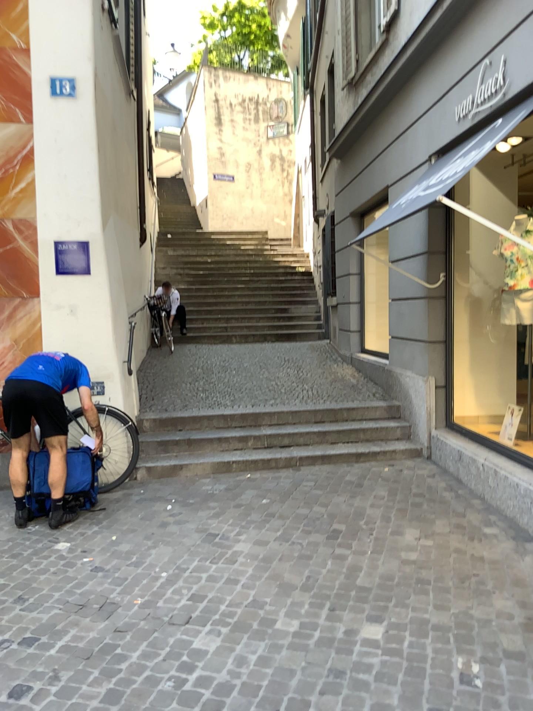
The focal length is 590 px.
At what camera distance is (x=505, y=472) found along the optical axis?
13.4 ft

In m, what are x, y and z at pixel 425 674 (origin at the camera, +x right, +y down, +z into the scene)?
(0.64, 1.32, 2.42)

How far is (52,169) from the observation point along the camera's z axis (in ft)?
15.9

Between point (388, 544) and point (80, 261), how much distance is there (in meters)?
3.27

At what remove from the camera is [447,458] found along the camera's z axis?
4871 mm

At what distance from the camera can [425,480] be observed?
15.7 feet

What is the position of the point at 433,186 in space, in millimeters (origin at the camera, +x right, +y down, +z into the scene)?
(970, -980, 3469)

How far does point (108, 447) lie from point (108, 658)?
94.8 inches

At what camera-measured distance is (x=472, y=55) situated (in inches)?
170

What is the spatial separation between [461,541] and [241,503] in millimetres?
1596

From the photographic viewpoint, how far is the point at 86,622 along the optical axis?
2893 mm

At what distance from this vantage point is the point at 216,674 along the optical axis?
8.13 feet

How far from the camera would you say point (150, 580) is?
10.8 feet

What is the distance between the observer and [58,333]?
4898mm

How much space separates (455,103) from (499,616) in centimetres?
365

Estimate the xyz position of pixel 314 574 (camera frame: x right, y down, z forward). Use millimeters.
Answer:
(256, 1231, 3291)

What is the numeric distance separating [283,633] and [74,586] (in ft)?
4.06

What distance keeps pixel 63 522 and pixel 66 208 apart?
98.0 inches
